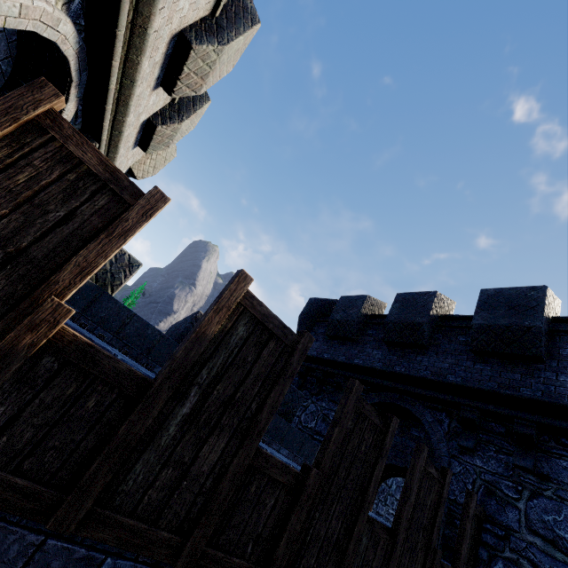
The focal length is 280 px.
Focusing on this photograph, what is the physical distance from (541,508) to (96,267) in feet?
25.7

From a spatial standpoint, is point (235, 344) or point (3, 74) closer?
point (235, 344)

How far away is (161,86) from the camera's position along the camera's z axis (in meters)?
5.52

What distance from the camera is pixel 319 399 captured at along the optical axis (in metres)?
10.1

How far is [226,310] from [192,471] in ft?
4.48

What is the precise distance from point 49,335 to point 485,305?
861cm

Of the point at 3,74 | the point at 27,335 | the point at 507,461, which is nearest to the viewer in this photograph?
the point at 27,335

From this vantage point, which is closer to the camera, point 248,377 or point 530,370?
point 248,377

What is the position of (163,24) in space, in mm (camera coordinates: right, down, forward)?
(-1678, -3622, 3963)

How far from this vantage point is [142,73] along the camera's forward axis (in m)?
4.60

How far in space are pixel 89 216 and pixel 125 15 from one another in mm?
2972

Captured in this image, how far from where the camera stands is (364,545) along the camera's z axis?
348 centimetres

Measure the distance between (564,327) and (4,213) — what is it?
912cm

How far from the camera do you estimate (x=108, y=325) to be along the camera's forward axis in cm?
538

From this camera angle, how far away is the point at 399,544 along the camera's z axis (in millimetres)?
3816

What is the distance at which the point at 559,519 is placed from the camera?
484cm

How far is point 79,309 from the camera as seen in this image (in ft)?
16.8

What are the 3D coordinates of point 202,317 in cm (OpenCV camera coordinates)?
(-73, 30, 254)

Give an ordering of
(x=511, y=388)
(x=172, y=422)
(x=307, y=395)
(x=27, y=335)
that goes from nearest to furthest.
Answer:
1. (x=27, y=335)
2. (x=172, y=422)
3. (x=511, y=388)
4. (x=307, y=395)

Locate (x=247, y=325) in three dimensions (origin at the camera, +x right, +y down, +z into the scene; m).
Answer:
(-0.36, 0.40, 2.77)

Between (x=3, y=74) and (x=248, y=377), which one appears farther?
(x=3, y=74)

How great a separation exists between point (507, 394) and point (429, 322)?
2.54 meters

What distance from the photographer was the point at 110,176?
7.07ft
